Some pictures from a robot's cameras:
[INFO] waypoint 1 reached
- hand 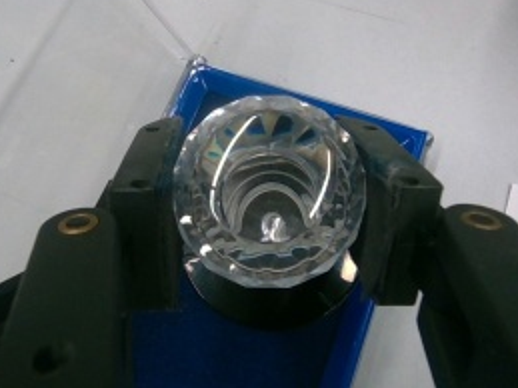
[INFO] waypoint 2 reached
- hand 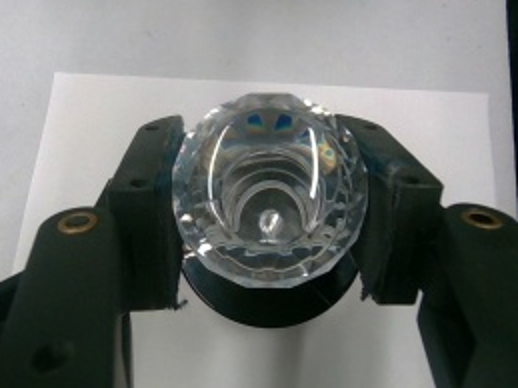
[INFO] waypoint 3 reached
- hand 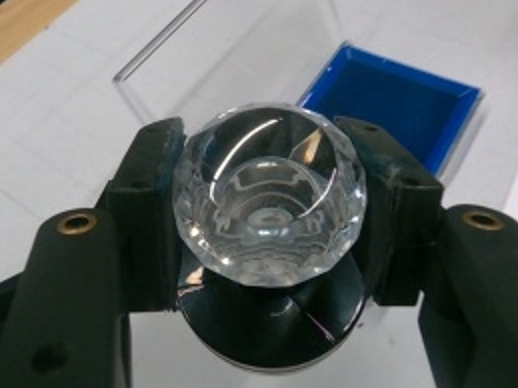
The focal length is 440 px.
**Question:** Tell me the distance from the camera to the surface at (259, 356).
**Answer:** 3.5 inches

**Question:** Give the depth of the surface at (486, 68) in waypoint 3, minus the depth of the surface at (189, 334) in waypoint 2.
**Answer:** 5.6 inches

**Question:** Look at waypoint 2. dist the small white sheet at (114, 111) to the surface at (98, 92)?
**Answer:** 0.4 inches

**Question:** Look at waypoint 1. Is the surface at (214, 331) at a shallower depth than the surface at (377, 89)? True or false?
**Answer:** true

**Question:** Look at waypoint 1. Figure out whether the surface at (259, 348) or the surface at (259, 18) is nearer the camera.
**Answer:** the surface at (259, 348)

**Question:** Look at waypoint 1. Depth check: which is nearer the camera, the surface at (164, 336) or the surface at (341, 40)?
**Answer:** the surface at (164, 336)

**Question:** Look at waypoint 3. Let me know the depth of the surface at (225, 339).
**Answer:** 3.5 inches

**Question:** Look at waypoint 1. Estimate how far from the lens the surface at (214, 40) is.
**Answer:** 6.8 inches

